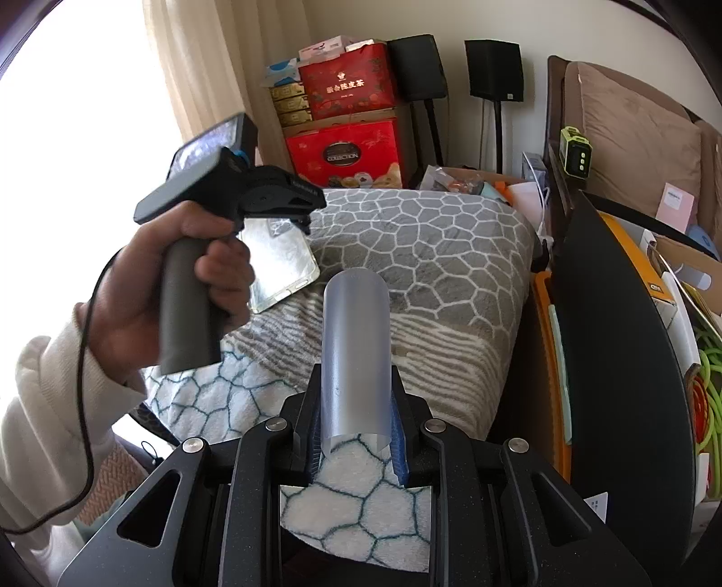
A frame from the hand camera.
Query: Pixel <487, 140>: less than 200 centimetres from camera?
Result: Yes.
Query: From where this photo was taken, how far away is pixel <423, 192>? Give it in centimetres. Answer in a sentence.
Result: The distance from the camera to pixel <423, 192> is 36.8 centimetres.
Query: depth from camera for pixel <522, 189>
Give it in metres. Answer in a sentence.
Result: Seen from the camera, pixel <522, 189> lies at a depth of 0.643 metres.
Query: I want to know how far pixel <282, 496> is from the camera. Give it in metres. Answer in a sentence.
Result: Pixel <282, 496> is at a depth of 0.124 metres.
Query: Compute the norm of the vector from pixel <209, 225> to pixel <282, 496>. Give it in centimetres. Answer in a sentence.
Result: Taking depth into account, pixel <209, 225> and pixel <282, 496> are 15.9 centimetres apart.
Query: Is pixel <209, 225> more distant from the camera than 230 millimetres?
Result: No.
